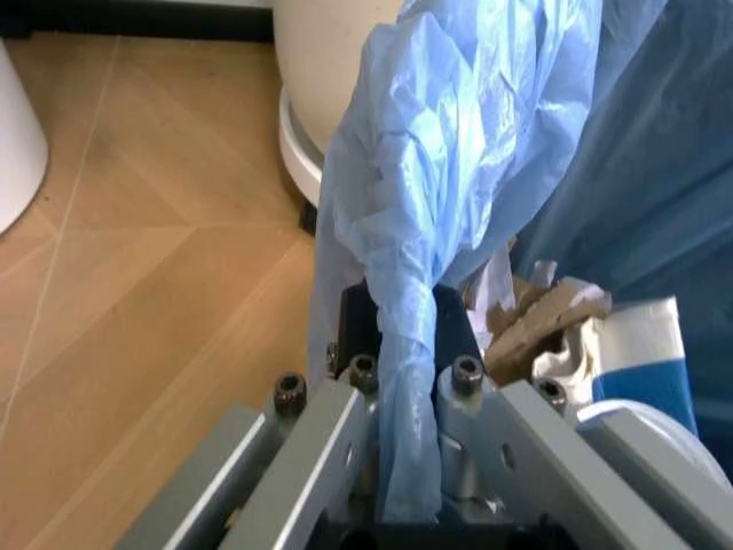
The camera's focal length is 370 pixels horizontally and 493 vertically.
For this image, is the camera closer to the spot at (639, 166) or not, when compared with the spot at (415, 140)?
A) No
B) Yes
A)
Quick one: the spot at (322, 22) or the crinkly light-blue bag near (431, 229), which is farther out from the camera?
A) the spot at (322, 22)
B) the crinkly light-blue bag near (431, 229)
A)
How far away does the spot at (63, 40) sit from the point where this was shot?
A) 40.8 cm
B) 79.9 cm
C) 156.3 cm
B)
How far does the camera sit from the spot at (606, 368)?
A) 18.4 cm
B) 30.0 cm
A)
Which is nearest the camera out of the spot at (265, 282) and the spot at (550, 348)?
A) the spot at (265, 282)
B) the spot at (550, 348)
B)
